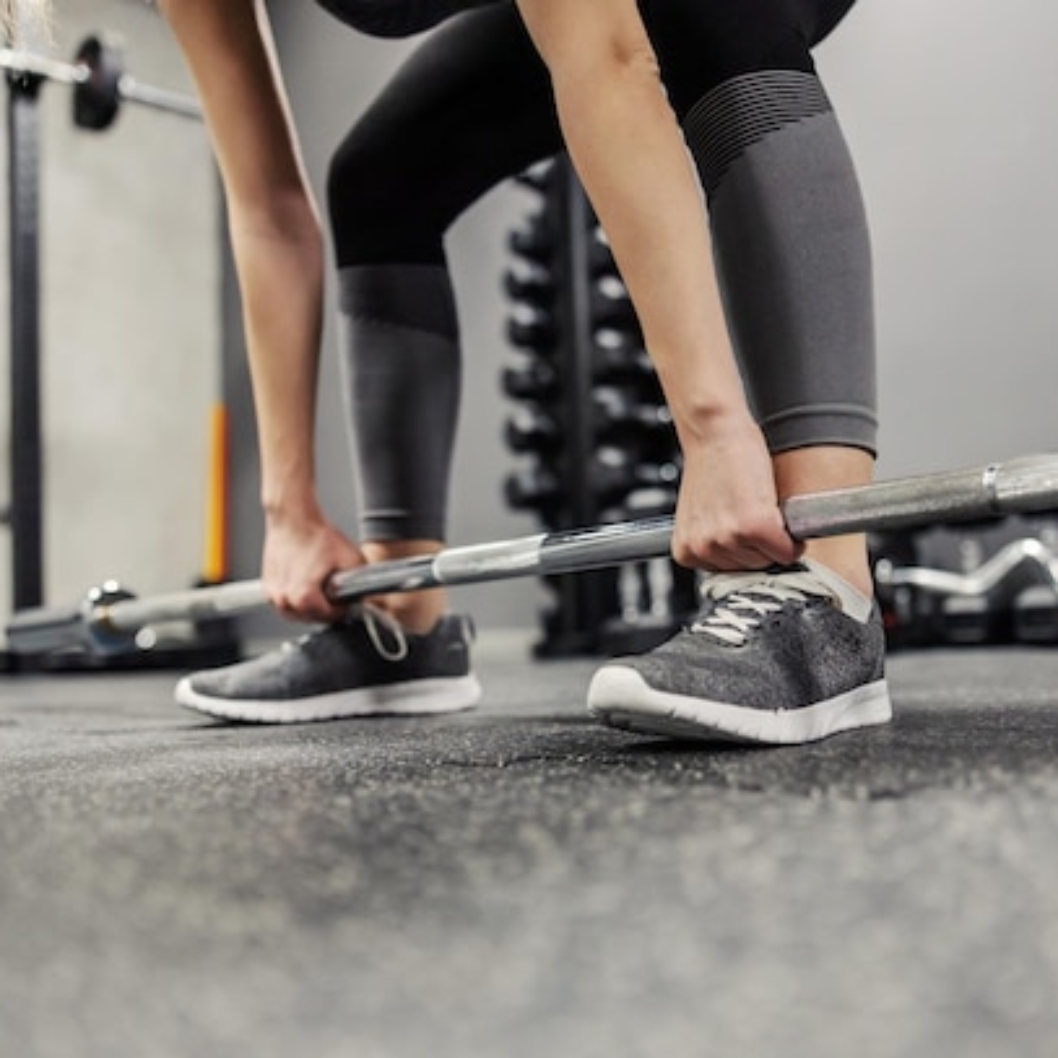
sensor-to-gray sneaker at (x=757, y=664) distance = 1.53 m
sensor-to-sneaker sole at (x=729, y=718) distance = 1.51 m
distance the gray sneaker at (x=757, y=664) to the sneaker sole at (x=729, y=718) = 0.06 m
